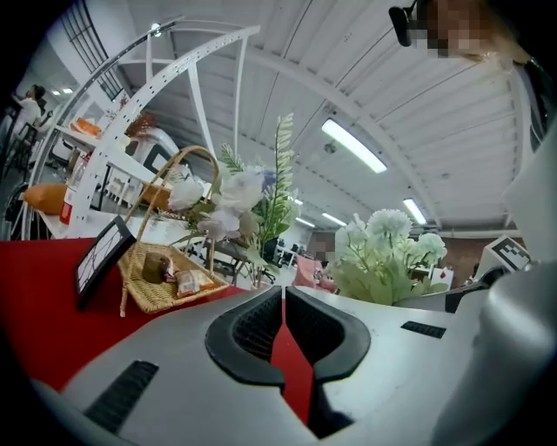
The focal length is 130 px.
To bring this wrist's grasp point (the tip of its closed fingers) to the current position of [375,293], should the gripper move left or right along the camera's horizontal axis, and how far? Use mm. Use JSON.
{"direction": "right", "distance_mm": 86}

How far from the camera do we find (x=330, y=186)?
357.4 centimetres

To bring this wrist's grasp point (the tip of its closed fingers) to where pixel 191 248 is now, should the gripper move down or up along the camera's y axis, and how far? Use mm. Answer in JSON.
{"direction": "down", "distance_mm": 439}

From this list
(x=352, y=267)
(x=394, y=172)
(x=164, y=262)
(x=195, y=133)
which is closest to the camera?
(x=352, y=267)

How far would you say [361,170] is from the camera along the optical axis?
244.1 centimetres

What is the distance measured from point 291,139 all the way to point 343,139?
1.203 m

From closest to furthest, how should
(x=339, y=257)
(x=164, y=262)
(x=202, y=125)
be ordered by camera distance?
(x=339, y=257), (x=164, y=262), (x=202, y=125)

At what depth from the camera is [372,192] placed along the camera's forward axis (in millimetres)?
2937

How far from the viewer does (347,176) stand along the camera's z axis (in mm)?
2837

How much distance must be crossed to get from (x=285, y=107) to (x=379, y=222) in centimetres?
241.7

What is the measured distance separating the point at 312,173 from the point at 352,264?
11.465 ft

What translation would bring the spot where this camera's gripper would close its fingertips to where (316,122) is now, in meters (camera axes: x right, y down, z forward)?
(0.553, -1.686, 1.701)

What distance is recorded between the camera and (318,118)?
1.730 metres

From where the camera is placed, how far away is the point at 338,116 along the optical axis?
153.4 centimetres

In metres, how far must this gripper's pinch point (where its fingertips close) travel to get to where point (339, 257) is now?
0.081

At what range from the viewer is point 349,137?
1456 mm

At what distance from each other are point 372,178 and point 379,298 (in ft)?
10.571

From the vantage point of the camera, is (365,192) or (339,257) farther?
(365,192)

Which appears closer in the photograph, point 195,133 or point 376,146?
point 195,133

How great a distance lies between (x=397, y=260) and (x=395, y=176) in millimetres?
3060

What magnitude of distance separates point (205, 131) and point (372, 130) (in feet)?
6.366

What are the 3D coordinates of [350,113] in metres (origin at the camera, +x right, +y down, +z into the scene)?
(0.848, -1.350, 1.249)

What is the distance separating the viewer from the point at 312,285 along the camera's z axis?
181.7cm

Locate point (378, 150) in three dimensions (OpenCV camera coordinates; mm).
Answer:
(1625, -1220, 1771)

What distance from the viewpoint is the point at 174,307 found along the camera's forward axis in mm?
187

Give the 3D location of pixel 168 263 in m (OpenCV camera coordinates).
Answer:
(-0.271, 0.098, 0.250)

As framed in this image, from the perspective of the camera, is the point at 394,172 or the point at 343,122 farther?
the point at 394,172
